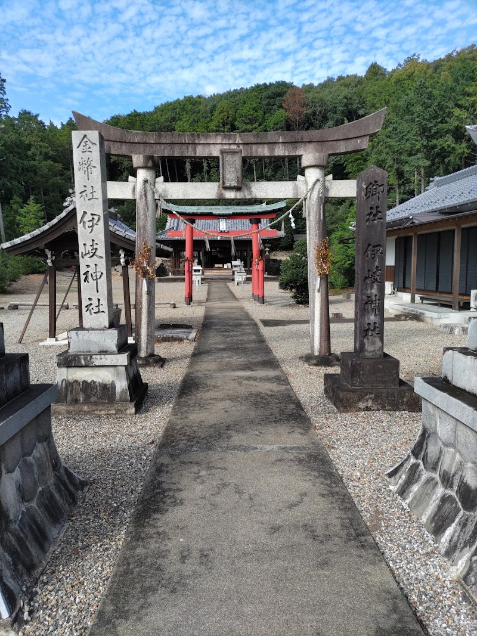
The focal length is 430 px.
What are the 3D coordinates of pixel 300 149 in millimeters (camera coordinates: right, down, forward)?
(1042, -2821, 7176)

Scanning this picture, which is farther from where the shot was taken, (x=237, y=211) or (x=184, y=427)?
(x=237, y=211)

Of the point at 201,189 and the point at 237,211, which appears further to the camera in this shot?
the point at 237,211

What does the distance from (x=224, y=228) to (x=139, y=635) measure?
20139mm

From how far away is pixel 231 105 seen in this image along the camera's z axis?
60.8 meters

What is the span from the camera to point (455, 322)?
36.7ft

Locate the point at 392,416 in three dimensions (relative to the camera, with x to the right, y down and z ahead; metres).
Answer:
(1.73, 1.11, 4.83)

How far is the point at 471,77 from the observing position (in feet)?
105

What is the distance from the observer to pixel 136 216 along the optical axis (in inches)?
282

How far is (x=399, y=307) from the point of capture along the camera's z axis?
14.0 metres

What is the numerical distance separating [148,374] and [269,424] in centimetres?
300

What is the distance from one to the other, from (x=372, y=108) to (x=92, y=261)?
45775mm

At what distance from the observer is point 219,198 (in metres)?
7.27

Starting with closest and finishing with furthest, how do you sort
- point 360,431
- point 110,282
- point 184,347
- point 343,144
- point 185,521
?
point 185,521 < point 360,431 < point 110,282 < point 343,144 < point 184,347

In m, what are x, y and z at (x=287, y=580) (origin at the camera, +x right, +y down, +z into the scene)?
(0.26, 1.37, 2.23)

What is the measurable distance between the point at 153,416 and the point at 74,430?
2.81ft

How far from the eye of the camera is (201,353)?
851 centimetres

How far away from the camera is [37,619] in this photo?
6.68 ft

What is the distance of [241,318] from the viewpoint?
45.4ft

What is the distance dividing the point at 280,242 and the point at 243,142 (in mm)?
30042

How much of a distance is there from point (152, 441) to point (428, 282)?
14.1 m

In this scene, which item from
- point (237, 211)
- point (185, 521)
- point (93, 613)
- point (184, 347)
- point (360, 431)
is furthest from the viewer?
point (237, 211)

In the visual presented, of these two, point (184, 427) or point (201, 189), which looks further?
point (201, 189)
